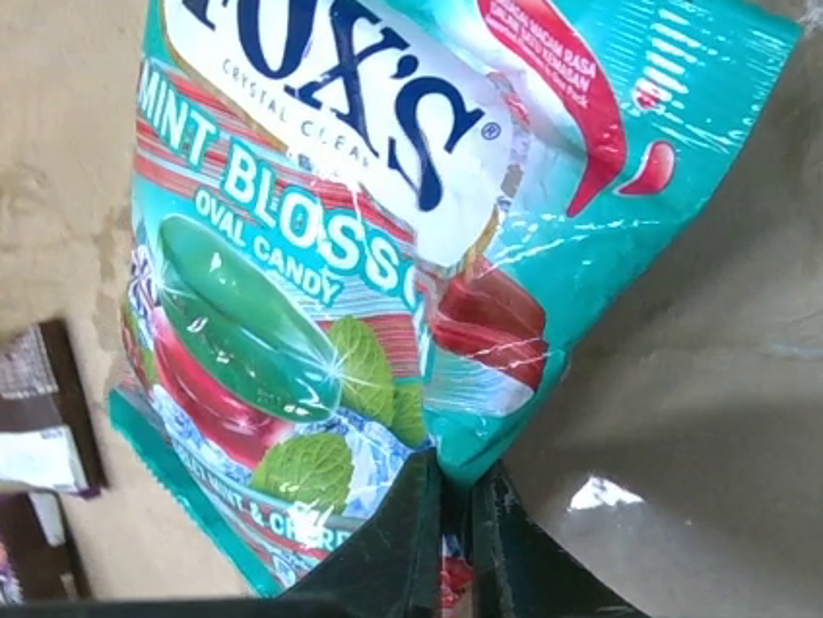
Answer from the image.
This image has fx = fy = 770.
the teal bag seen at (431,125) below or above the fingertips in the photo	Above
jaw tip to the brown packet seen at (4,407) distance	193 mm
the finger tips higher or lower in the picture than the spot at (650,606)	Higher
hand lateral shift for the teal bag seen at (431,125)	Left by 4 mm
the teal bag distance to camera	111 mm
